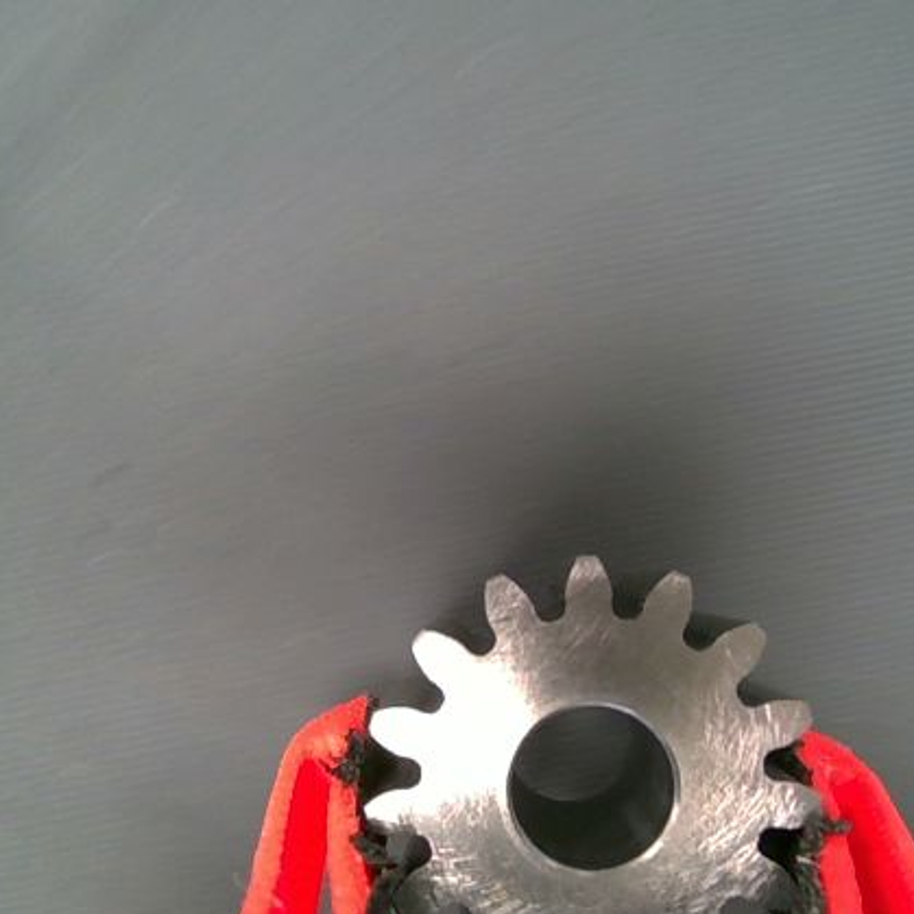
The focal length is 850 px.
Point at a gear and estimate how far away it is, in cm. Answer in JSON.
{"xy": [537, 895], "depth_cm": 7.6}
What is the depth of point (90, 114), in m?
0.105
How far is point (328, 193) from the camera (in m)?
0.107
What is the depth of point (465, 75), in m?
0.106
